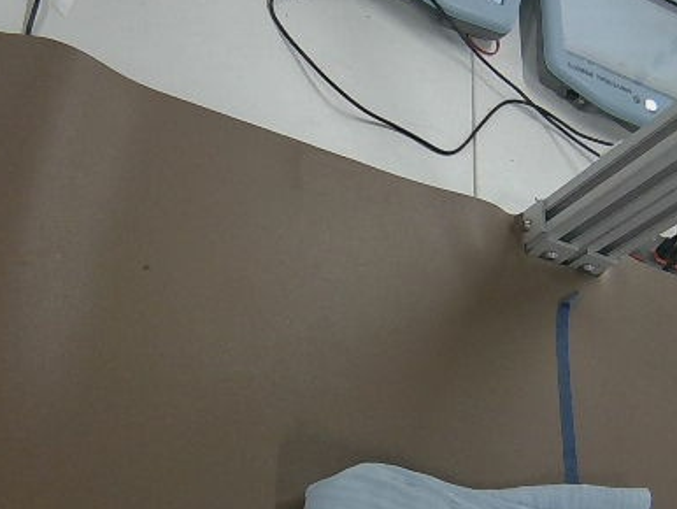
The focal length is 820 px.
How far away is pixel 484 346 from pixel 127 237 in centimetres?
22.9

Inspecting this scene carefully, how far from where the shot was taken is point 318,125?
0.674 m

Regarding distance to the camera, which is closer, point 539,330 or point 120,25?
point 539,330

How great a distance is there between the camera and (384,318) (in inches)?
19.14

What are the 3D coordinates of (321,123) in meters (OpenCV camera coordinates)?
(-0.014, -0.108, 0.677)

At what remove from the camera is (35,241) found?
40.7 cm

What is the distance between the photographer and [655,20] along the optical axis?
3.071 feet

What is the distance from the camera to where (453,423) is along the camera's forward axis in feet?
1.559

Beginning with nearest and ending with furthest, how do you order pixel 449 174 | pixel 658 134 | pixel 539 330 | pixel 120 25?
pixel 658 134 → pixel 539 330 → pixel 120 25 → pixel 449 174

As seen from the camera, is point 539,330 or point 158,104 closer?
point 158,104

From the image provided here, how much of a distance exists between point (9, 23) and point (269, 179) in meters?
0.244

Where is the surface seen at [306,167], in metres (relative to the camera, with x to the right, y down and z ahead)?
(-0.020, -0.054, 0.509)

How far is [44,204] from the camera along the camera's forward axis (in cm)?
41.8

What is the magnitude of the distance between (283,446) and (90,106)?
0.710ft

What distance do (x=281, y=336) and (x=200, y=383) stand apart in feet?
0.183

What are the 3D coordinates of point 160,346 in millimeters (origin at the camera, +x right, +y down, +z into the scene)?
(-91, 47, 413)

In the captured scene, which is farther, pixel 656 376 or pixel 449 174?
pixel 449 174

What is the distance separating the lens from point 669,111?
46.7cm

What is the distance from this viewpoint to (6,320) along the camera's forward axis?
38.3cm

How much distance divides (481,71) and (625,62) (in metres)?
0.179

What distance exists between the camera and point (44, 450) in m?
0.365

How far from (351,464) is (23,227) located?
0.209m

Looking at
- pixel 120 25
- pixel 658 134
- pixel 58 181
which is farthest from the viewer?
pixel 120 25
